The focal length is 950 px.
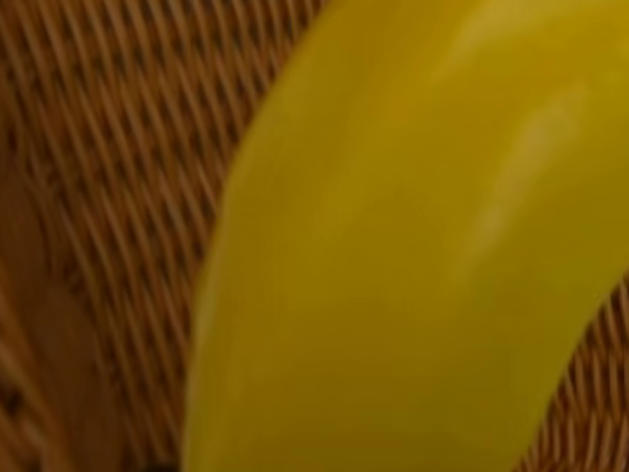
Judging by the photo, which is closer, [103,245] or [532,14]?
[532,14]

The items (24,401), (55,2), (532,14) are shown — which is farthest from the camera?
(55,2)

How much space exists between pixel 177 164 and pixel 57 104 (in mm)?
31

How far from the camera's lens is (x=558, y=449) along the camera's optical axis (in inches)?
11.43

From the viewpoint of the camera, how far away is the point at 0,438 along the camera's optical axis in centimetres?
15.8

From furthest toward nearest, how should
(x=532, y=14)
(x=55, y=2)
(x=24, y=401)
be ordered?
1. (x=55, y=2)
2. (x=24, y=401)
3. (x=532, y=14)

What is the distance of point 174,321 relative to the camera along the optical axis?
224mm

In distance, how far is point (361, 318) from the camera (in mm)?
76

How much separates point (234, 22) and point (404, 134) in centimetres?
16.7

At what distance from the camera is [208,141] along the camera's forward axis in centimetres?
22.8

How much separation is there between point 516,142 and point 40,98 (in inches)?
6.35

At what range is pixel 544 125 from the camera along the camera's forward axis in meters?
0.073

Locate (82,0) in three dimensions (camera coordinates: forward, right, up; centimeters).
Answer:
(21.6, -5.2, 5.3)

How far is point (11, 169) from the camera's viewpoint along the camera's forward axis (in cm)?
19.2

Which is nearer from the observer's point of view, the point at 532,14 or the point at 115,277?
the point at 532,14

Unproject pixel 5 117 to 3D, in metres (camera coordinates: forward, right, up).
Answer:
(0.200, -0.065, 0.025)

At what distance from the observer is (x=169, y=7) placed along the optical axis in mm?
225

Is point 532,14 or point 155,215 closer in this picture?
point 532,14

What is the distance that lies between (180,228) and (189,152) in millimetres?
18

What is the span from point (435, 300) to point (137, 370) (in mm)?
158

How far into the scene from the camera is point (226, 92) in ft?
0.755

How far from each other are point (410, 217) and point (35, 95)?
0.518 feet

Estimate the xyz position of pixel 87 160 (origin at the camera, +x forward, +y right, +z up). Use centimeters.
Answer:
(21.6, -5.2, 1.7)
